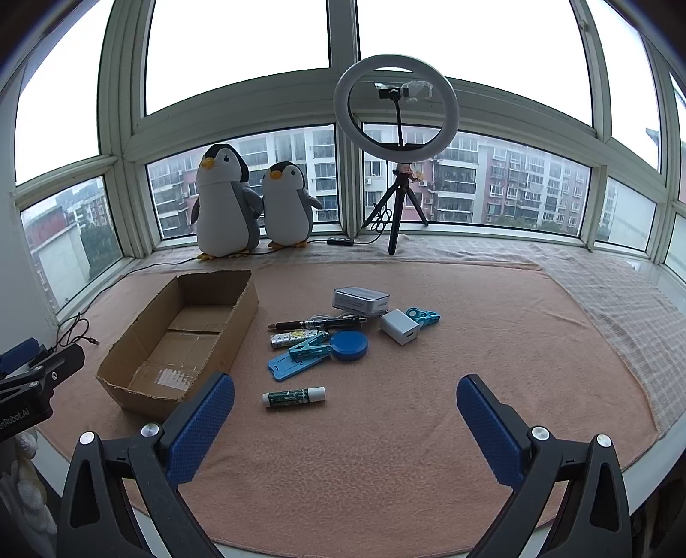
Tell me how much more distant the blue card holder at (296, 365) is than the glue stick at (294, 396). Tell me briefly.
Approximately 5.2 centimetres.
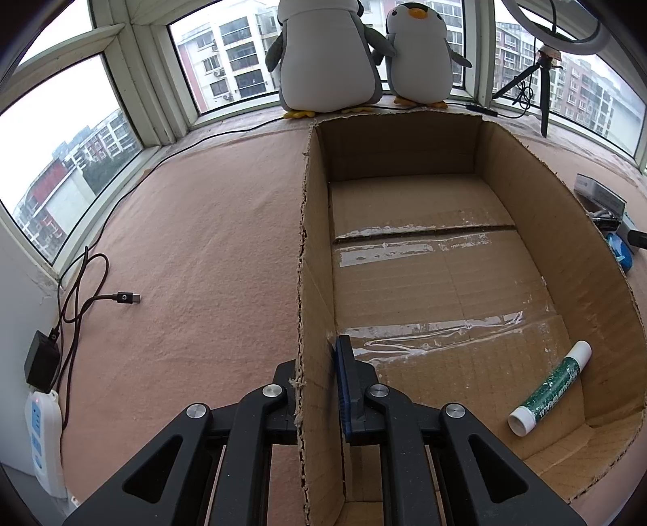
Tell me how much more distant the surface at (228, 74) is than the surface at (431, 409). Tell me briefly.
Approximately 34.6 centimetres.
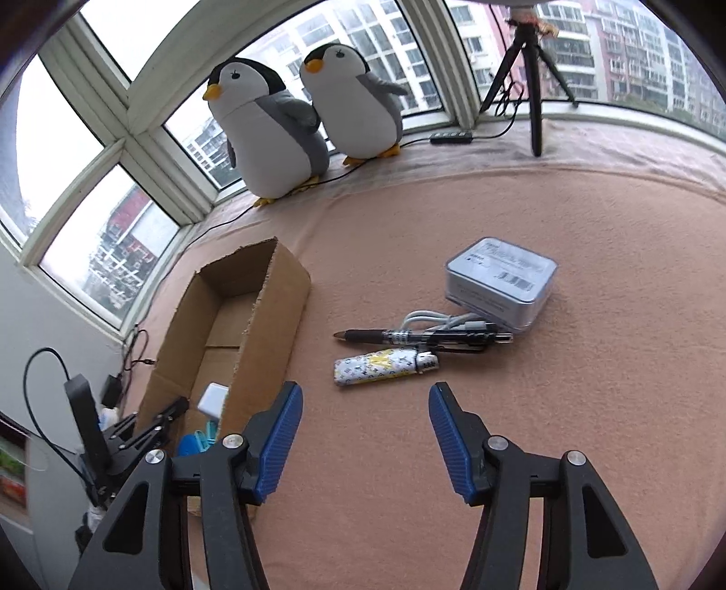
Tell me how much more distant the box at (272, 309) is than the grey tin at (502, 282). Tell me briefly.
Approximately 7.3 centimetres.
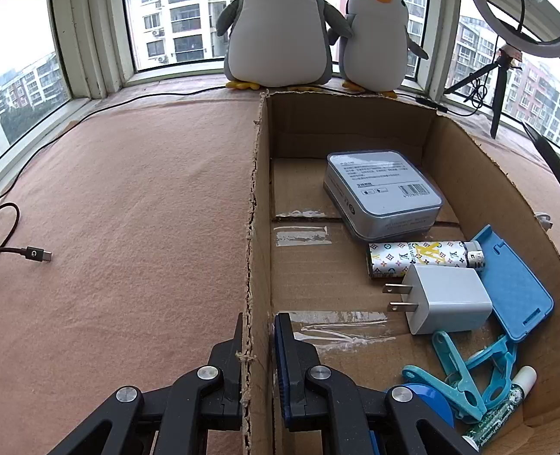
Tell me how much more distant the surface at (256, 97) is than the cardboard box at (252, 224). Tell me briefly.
Approximately 26.8 centimetres.
